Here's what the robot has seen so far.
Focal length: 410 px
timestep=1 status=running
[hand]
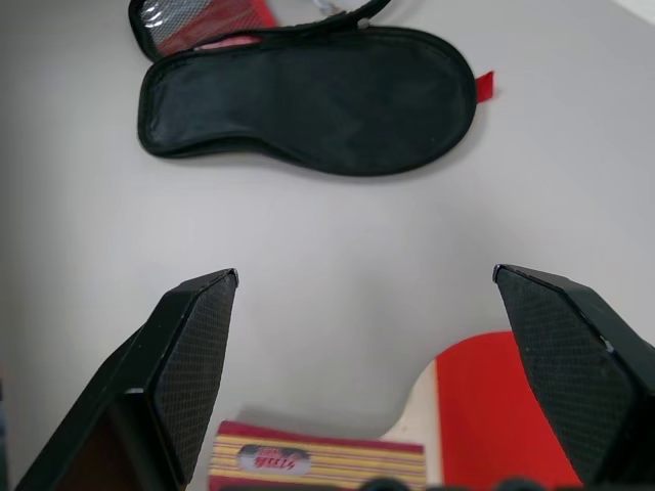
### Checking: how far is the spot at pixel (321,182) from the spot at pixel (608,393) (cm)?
about 23.8 cm

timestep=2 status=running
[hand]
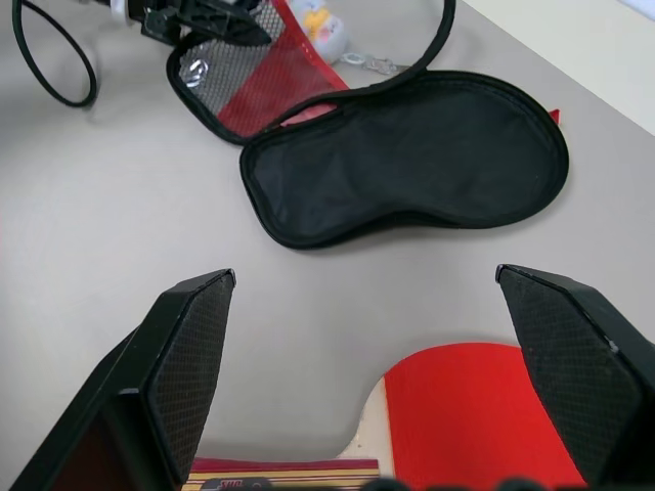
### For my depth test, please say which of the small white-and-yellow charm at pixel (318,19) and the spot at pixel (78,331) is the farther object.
the small white-and-yellow charm at pixel (318,19)

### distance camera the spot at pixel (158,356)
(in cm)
about 6.4 cm

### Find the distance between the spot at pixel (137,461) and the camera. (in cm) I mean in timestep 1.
about 6.2 cm

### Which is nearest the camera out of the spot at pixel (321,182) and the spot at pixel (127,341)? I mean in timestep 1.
the spot at pixel (127,341)

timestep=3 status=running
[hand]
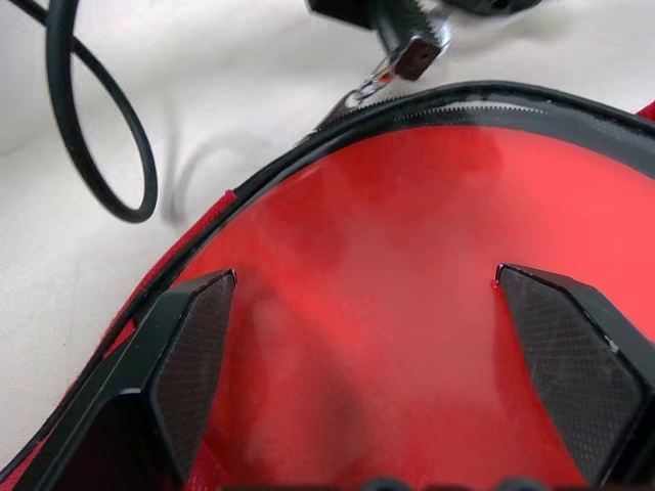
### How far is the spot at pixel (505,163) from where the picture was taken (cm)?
about 12.6 cm

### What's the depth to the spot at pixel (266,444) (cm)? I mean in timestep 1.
about 18.7 cm

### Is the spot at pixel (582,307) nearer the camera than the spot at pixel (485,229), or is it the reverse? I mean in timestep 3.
the spot at pixel (582,307)

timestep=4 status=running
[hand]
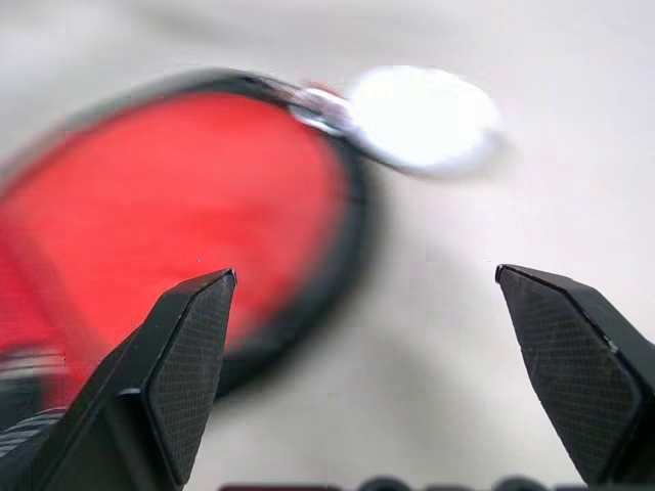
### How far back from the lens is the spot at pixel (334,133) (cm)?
about 22.1 cm

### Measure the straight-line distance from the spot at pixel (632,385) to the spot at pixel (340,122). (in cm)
about 19.1 cm

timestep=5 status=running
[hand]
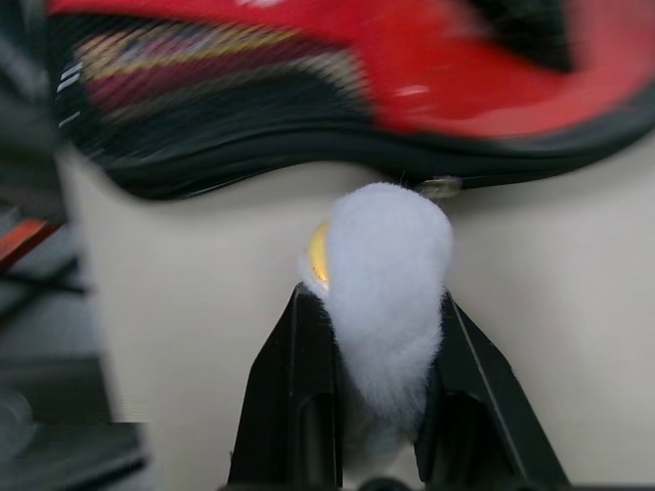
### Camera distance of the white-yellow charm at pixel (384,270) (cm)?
about 6.4 cm

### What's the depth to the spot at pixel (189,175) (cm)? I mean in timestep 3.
about 16.7 cm

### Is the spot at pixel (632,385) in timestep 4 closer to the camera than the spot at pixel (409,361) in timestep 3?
yes

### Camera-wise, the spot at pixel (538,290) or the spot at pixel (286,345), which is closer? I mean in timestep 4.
the spot at pixel (538,290)

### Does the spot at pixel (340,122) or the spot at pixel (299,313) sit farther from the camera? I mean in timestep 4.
the spot at pixel (340,122)

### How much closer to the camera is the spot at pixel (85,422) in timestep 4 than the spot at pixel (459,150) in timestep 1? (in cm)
24.2 cm

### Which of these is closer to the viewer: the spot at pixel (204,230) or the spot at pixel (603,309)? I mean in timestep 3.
the spot at pixel (603,309)

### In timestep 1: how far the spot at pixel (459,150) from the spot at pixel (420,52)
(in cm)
about 8.4 cm

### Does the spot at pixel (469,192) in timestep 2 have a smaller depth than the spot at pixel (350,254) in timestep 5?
no

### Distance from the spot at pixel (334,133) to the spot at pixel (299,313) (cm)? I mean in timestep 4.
about 10.7 cm

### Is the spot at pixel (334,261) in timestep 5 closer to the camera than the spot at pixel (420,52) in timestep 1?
yes

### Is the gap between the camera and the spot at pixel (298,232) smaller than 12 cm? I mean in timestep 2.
no

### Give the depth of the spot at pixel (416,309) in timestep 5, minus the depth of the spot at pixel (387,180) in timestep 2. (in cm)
-24.0 cm

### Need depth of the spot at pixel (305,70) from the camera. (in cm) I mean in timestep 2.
about 35.6 cm

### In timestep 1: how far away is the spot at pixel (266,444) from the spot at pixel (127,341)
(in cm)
about 14.1 cm

